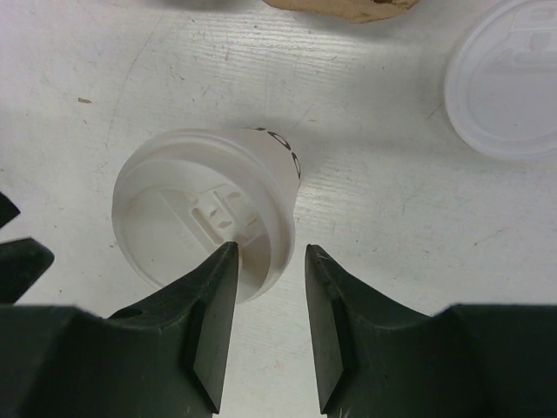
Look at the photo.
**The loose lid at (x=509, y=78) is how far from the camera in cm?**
19.8 cm.

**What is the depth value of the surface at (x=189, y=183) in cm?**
13.9 cm.

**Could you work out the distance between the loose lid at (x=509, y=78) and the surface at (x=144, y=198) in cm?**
21.2 cm.

